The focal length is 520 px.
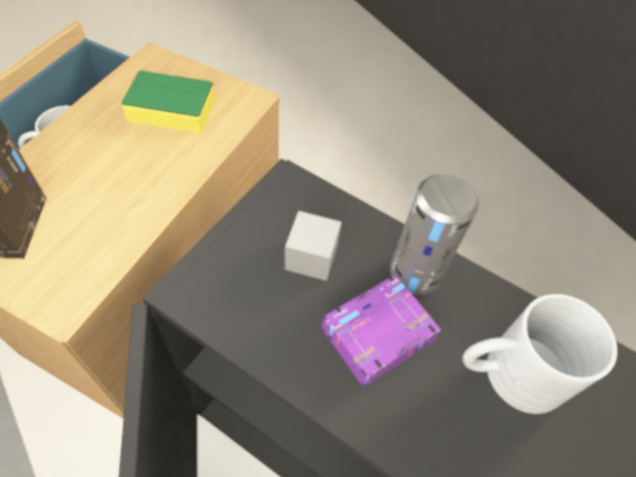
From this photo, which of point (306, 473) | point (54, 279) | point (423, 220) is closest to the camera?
point (423, 220)

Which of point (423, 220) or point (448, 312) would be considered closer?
point (423, 220)

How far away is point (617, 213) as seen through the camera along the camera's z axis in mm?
1101

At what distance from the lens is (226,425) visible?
82.4cm

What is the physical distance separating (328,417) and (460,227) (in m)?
0.201

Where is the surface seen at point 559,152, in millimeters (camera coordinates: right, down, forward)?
(532, -190, 1155)

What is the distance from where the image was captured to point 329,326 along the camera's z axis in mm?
485

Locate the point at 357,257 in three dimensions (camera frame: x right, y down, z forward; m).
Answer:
(0.042, 0.020, 0.556)

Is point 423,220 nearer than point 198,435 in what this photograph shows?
Yes

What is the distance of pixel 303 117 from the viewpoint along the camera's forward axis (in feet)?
4.063

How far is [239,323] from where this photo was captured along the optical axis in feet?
1.660

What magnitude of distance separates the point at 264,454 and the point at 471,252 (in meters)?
0.553

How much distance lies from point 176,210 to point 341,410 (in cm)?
33.4

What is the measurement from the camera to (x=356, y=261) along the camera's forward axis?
0.554 meters

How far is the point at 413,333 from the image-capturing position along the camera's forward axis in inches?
18.94

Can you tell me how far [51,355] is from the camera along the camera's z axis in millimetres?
667

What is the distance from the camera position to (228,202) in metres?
0.781

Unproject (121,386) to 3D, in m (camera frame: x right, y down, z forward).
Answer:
(-0.270, 0.205, 0.721)

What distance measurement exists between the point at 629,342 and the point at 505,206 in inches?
13.69

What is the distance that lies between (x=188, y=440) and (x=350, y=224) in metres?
0.393

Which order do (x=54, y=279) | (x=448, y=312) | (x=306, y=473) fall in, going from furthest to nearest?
(x=306, y=473)
(x=54, y=279)
(x=448, y=312)

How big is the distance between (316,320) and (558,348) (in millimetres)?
229
